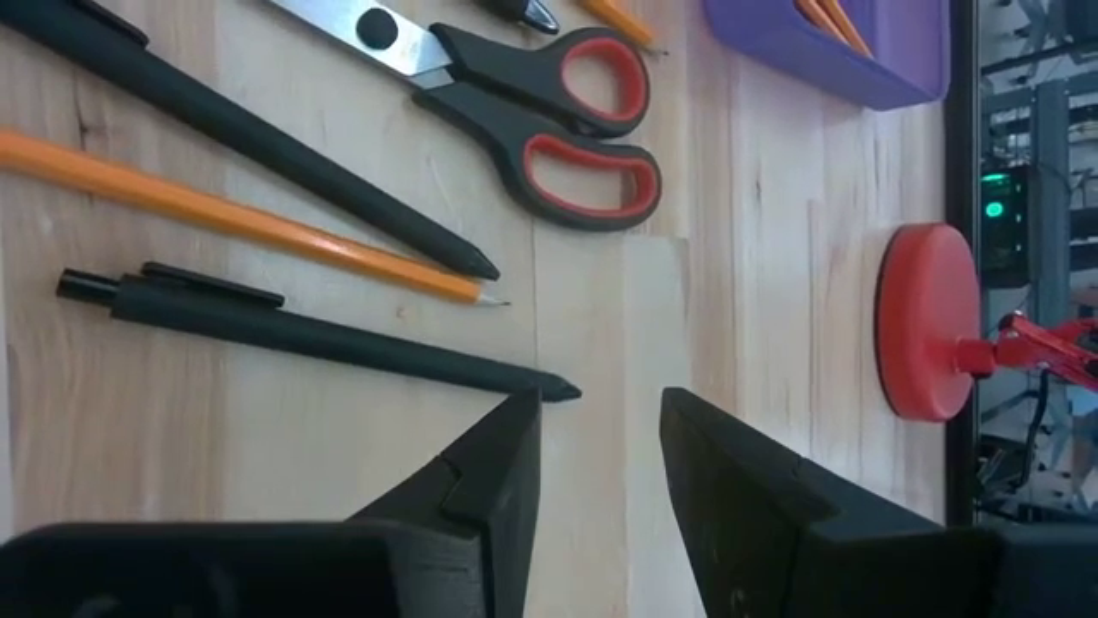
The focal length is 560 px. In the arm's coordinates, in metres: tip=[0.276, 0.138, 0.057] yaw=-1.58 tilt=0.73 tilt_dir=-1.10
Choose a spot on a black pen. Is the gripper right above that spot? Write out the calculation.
Black pen: at (184, 301)
Spot straight below the gripper: (439, 367)
Offset right in the picture ≈ -0.063 m
Offset up in the picture ≈ 0.019 m
Picture right, in the arm's axes = (cos(yaw), sin(yaw)) = (cos(-1.58), sin(-1.58)) = (-0.009, -1.000)
Picture up, in the arm's axes = (-sin(yaw), cos(yaw)) = (1.000, -0.009)
Move = offset right · picture right + offset up · picture up = -0.063 · (-0.009, -1.000) + 0.019 · (1.000, -0.009) = (0.020, 0.063) m
Target = tip + move = (0.276, 0.138) + (0.020, 0.063) = (0.296, 0.201) m
Length of the move = √(0.020² + 0.063²) = 0.066 m
Lined up (within 0.02 m)? 0.066 ≥ 0.02, so no
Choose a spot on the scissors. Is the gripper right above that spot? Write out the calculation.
Scissors: at (493, 88)
Spot straight below the gripper: (439, 367)
Offset right in the picture ≈ 0.021 m
Offset up in the picture ≈ 0.086 m
Picture right, in the arm's axes = (cos(yaw), sin(yaw)) = (cos(-1.58), sin(-1.58)) = (-0.009, -1.000)
Picture up, in the arm's axes = (-sin(yaw), cos(yaw)) = (1.000, -0.009)
Move = offset right · picture right + offset up · picture up = 0.021 · (-0.009, -1.000) + 0.086 · (1.000, -0.009) = (0.086, -0.022) m
Target = tip + move = (0.276, 0.138) + (0.086, -0.022) = (0.362, 0.116) m
Length of the move = √(0.086² + (-0.022)²) = 0.089 m
Lined up (within 0.02 m)? 0.089 ≥ 0.02, so no
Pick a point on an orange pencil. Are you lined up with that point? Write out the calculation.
Orange pencil: at (36, 157)
Spot straight below the gripper: (439, 367)
Offset right in the picture ≈ -0.086 m
Offset up in the picture ≈ 0.048 m
Picture right, in the arm's axes = (cos(yaw), sin(yaw)) = (cos(-1.58), sin(-1.58)) = (-0.009, -1.000)
Picture up, in the arm's axes = (-sin(yaw), cos(yaw)) = (1.000, -0.009)
Move = offset right · picture right + offset up · picture up = -0.086 · (-0.009, -1.000) + 0.048 · (1.000, -0.009) = (0.049, 0.086) m
Target = tip + move = (0.276, 0.138) + (0.049, 0.086) = (0.325, 0.224) m
Length of the move = √(0.049² + 0.086²) = 0.099 m
Lined up (within 0.02 m)? 0.099 ≥ 0.02, so no
